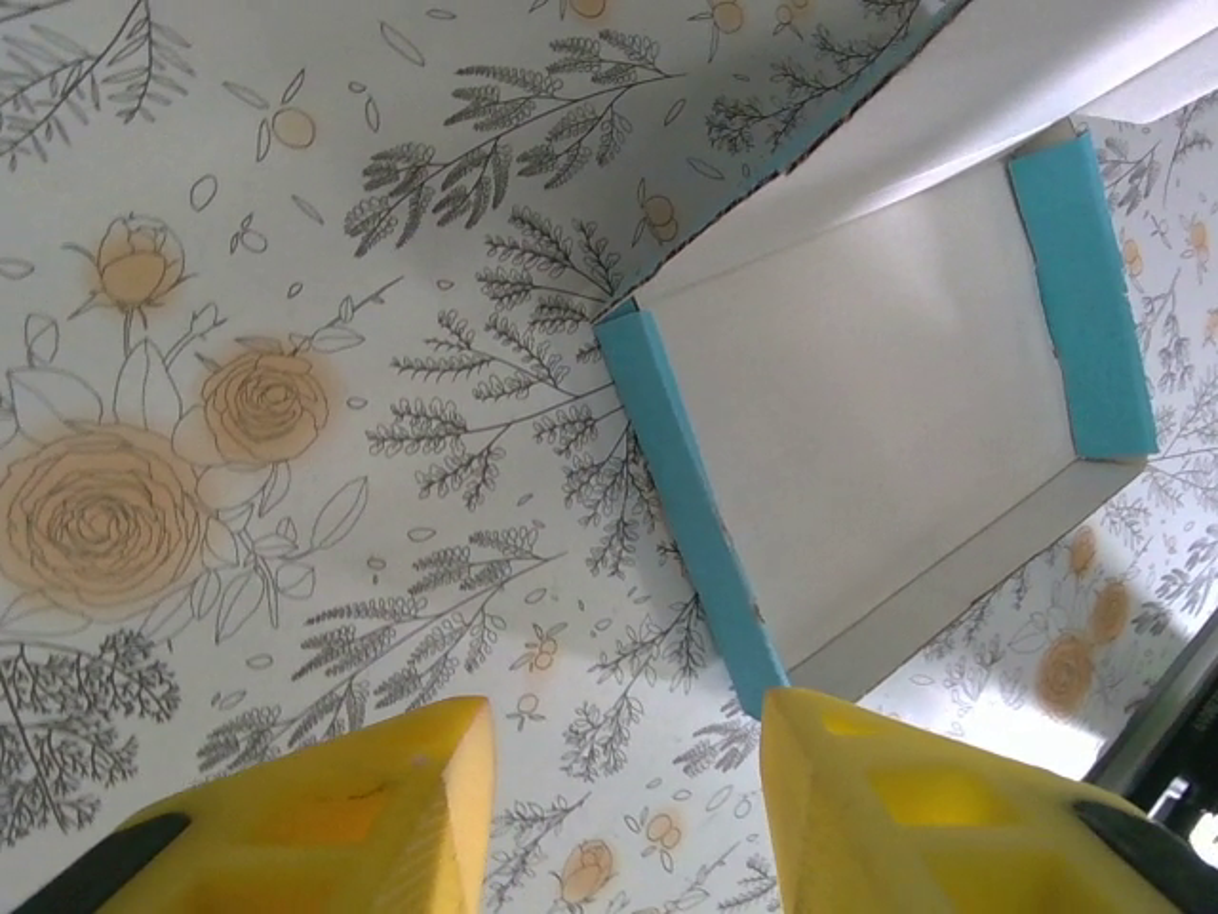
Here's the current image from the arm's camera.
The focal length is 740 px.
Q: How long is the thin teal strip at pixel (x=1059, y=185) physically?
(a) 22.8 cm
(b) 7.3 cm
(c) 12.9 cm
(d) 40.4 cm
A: c
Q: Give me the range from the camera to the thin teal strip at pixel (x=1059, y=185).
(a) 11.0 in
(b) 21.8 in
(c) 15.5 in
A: a
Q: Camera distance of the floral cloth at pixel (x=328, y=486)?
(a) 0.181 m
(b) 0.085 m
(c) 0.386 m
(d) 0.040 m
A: a
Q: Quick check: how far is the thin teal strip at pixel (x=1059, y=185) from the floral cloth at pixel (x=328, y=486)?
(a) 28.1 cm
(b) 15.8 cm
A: a
